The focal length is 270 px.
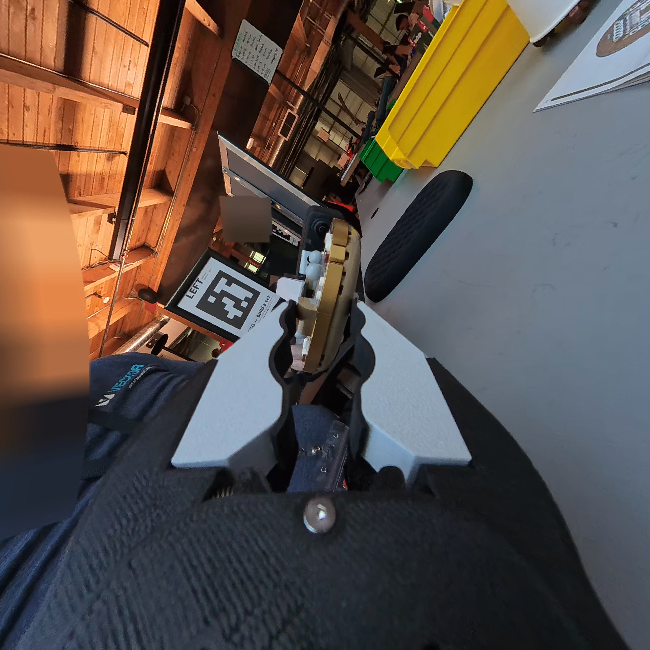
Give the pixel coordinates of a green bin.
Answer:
(381, 161)

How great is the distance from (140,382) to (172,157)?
578.8cm

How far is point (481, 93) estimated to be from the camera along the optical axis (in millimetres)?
385

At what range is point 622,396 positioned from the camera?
3.98 inches

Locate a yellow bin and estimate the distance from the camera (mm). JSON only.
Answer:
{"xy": [450, 88], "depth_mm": 380}

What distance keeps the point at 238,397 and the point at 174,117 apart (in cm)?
523.3

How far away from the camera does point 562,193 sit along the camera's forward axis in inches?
6.97

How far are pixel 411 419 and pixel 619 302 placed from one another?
119mm

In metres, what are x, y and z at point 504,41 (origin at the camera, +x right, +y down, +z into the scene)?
(0.235, -0.370, 0.356)

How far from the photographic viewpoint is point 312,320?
5.65 inches

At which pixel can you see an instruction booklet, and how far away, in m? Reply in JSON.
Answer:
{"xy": [605, 60], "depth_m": 0.204}

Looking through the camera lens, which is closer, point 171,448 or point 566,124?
point 171,448

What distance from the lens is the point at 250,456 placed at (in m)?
0.066

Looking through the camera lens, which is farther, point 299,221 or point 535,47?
point 299,221

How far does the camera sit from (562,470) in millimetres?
106

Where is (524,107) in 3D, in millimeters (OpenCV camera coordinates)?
(205, -223, 280)

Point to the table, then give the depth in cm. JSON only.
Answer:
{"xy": [527, 281], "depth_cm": 16.7}

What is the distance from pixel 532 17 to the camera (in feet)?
0.921

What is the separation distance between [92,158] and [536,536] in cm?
481.6

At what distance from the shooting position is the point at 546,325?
0.465 ft

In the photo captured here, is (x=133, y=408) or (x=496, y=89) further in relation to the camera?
(x=496, y=89)
